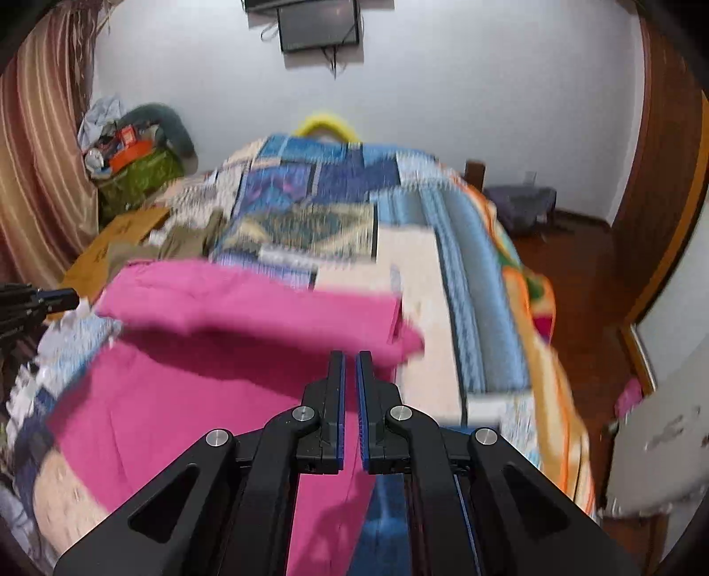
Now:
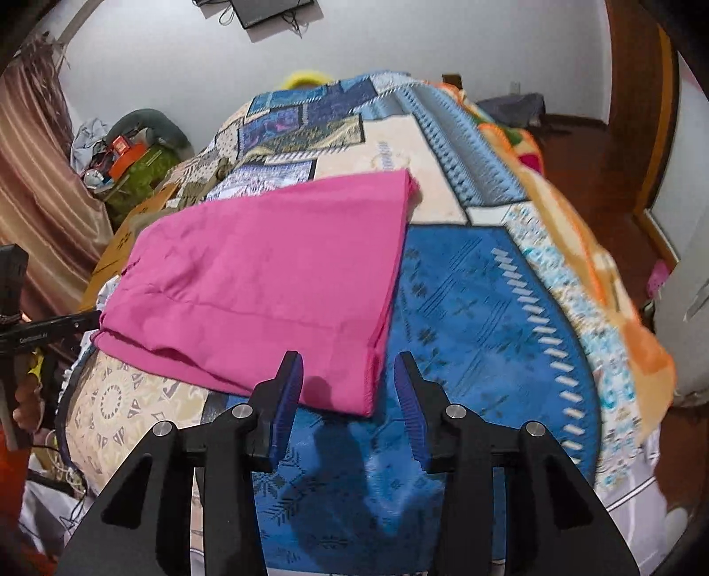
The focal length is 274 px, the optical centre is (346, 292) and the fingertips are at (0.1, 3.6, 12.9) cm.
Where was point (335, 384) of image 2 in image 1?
out of view
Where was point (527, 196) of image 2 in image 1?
[530, 384]
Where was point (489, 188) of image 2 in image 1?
[495, 371]
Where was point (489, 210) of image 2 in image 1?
[488, 401]
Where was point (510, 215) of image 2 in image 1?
[507, 409]
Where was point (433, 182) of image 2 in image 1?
[440, 351]
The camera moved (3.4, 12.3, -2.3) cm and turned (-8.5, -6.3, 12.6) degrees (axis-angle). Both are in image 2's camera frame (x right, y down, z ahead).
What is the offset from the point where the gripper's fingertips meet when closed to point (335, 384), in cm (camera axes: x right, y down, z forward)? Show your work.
Match in image 1: out of view, so can't triangulate
Depth ≈ 14.0 cm
Right of the camera ≈ -0.6 cm
Down from the camera ≈ 4.9 cm
From the fingertips = (right, down, depth) - fingertips = (-0.6, 4.9, 14.0) - (0.1, 3.6, 12.9) = (-0.7, 1.3, 1.1) cm
Between the fingers? maybe
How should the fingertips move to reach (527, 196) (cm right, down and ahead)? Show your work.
Match in image 1: (530, 384)
Lens distortion: too large to triangulate
Depth ≈ 23.8 cm
Right of the camera ≈ 19.8 cm
Down from the camera ≈ -10.5 cm
From the fingertips = (right, down, depth) - fingertips = (19.8, -10.5, 23.8) - (0.1, 3.6, 12.9) = (19.7, -14.1, 10.9) cm
Between the fingers? no
